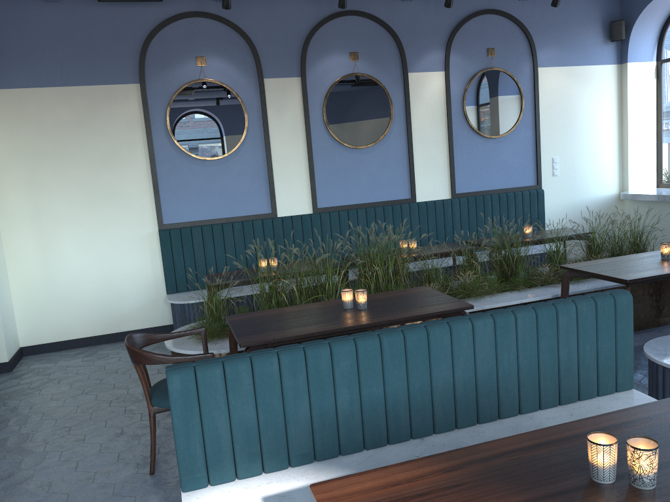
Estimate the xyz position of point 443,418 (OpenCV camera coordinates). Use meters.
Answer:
(0.48, 0.74, 2.58)

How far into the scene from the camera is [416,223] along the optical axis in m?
7.01

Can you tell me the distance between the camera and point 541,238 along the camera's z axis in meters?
5.99

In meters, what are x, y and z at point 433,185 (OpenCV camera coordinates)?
(1.21, -0.81, 7.10)

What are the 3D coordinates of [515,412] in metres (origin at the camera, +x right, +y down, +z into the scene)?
(0.84, 0.75, 2.69)

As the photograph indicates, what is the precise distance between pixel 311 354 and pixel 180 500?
1.34m

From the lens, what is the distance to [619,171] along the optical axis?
789 cm

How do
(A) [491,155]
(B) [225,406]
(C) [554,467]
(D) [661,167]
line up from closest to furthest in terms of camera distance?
(C) [554,467]
(B) [225,406]
(A) [491,155]
(D) [661,167]

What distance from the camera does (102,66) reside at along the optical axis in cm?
589

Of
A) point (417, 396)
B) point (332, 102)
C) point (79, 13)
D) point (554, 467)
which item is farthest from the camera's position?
point (332, 102)

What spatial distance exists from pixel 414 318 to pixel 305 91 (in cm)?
383

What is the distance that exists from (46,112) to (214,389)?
4.68m

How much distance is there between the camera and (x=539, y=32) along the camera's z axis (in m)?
7.28

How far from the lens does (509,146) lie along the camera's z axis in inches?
289

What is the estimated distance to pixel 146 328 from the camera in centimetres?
630

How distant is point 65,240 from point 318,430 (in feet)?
14.9

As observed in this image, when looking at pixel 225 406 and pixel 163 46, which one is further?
pixel 163 46

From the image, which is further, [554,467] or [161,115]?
[161,115]

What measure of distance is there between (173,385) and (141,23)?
16.0ft

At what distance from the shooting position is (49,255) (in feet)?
19.5

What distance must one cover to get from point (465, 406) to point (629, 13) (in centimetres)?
691

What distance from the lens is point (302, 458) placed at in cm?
241

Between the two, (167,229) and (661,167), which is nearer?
(167,229)
